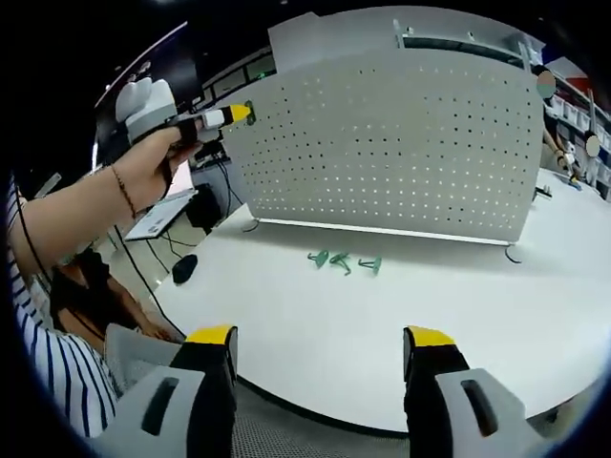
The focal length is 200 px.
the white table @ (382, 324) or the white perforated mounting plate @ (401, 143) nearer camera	The white table
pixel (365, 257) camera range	38.6 centimetres
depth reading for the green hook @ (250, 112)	26.1 centimetres
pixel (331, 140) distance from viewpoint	35.6 centimetres
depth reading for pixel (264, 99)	34.7 centimetres
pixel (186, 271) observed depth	43.8 centimetres
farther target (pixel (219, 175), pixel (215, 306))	Pixel (219, 175)
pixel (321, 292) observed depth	33.9 centimetres
